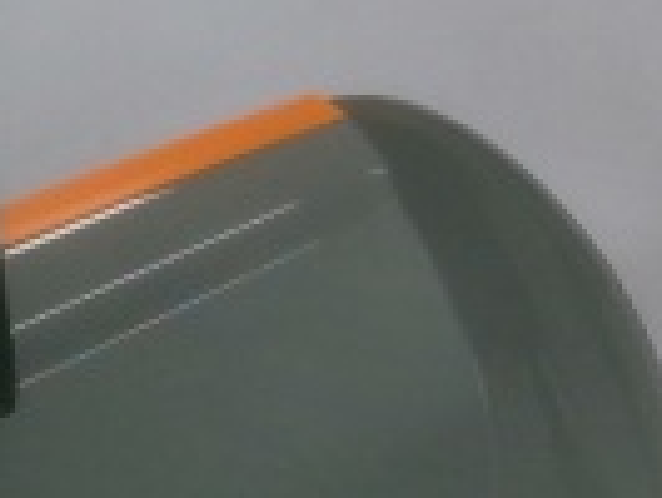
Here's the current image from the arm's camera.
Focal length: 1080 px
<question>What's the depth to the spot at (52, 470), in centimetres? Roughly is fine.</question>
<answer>Looks like 18 centimetres.</answer>
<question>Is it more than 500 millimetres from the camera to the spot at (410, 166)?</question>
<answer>no</answer>
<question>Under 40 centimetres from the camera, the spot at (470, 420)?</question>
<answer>yes</answer>
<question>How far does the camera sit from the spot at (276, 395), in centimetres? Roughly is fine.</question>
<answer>That's 20 centimetres.</answer>
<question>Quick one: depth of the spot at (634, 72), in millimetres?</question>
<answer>Maybe 276 millimetres.</answer>
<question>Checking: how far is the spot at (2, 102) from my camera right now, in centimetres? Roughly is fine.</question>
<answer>Its depth is about 25 centimetres.</answer>
